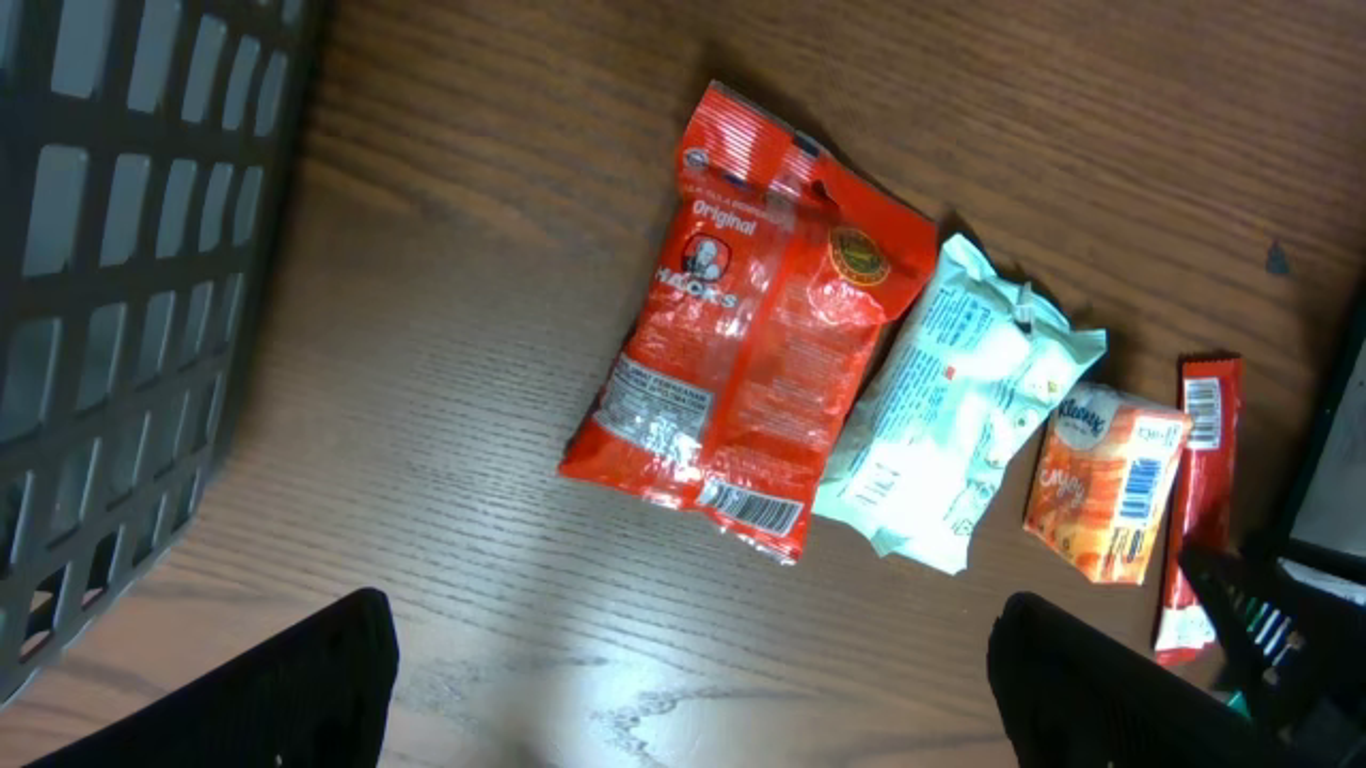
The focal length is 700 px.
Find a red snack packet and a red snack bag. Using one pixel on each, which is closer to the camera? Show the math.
Red snack packet: at (1211, 376), depth ≈ 31.7 cm
Red snack bag: at (799, 254), depth ≈ 25.8 cm
Depths: 25.8 < 31.7
Closer: red snack bag
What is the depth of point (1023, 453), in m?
0.321
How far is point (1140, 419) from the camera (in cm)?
26.5
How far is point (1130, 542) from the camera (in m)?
0.276
